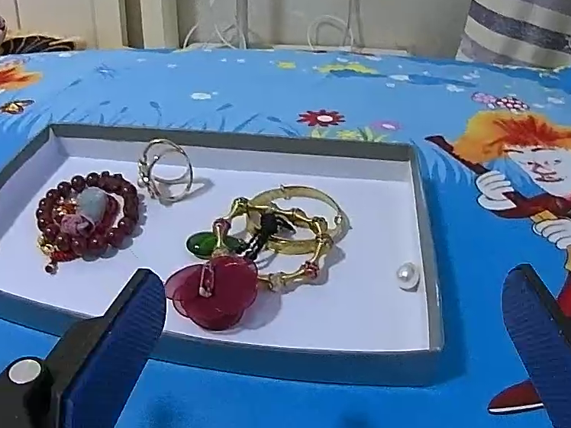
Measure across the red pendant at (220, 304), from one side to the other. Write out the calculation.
Actual size ≈ 3.5 cm
Opposite edges: (204, 263), (229, 328)
Size in pixels = √((229 - 204)² + (328 - 263)²) = 70 px
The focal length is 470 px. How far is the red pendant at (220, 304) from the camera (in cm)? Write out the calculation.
Depth = focal length · actual size / size in pixels = 470 · 3.5 / 70 = 23.5 cm
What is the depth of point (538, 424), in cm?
18.3
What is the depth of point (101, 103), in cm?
43.3
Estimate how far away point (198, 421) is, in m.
0.18
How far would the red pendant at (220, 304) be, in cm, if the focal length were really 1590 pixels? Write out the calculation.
Depth = focal length · actual size / size in pixels = 1590 · 3.5 / 70 = 79.5 cm
